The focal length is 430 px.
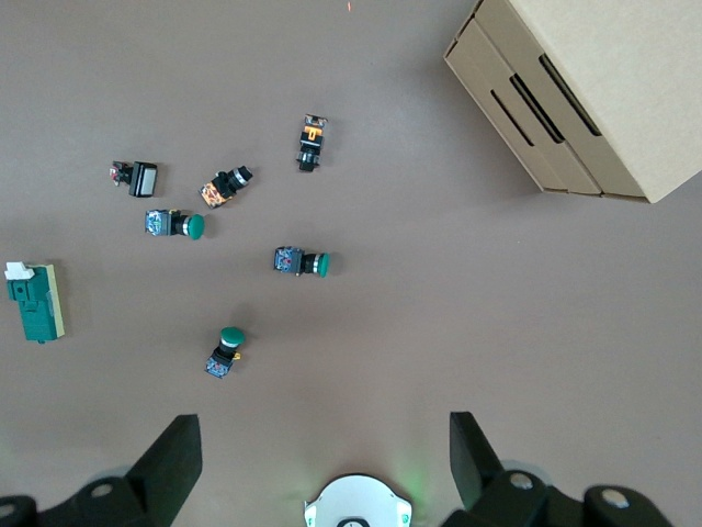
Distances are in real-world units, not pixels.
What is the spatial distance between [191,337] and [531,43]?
24.28 inches

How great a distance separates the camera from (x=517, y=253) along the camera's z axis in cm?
64.4

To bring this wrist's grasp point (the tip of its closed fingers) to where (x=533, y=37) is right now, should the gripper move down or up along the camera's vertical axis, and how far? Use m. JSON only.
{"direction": "up", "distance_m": 0.253}

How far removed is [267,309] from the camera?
67.8 cm

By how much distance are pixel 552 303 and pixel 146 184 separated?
64.1 cm

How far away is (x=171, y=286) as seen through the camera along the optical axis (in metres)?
0.675

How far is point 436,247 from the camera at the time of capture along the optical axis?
0.647m

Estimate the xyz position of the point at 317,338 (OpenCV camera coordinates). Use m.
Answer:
(-0.058, 0.118, 0.686)

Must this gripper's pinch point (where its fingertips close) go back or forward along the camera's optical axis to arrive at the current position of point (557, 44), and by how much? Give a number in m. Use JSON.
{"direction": "forward", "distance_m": 0.189}

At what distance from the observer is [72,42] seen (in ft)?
1.976

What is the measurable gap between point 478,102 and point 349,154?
0.195 metres

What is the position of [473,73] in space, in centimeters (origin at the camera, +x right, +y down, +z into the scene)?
(15.1, -24.3, 53.3)

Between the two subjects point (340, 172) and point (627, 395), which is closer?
point (340, 172)

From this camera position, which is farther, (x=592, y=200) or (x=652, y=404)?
(x=652, y=404)

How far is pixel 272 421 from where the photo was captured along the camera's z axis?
721 mm

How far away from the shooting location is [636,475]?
0.718m

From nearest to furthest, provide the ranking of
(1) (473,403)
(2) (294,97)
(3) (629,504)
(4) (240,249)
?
1. (3) (629,504)
2. (2) (294,97)
3. (4) (240,249)
4. (1) (473,403)

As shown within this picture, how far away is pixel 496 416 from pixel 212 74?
0.694m

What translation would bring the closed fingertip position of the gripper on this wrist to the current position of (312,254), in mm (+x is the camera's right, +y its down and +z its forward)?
(-51, -76, 475)

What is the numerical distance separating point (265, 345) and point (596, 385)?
0.542 meters

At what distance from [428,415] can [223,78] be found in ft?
2.016

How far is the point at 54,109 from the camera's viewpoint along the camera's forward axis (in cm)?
62.3

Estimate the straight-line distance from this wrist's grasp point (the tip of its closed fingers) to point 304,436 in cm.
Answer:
61.2

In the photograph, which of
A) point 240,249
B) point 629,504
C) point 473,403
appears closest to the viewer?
point 629,504

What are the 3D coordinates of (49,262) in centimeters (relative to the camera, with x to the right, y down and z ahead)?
(-48.7, -0.4, 67.4)

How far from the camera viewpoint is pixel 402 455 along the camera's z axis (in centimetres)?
72.6
